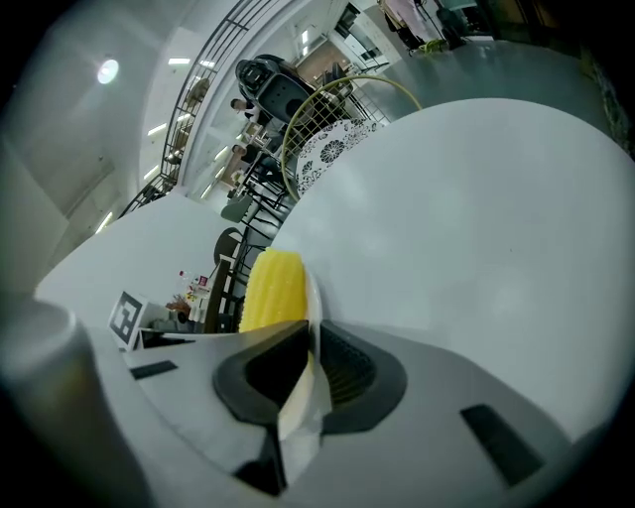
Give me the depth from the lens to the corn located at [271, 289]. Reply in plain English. Around 122 mm.
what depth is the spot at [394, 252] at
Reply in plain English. Estimated at 109 mm.
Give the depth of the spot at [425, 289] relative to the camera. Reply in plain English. It's about 84 mm away.
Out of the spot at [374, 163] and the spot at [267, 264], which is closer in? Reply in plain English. the spot at [267, 264]
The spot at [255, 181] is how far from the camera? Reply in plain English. Somewhere near 2546 mm.
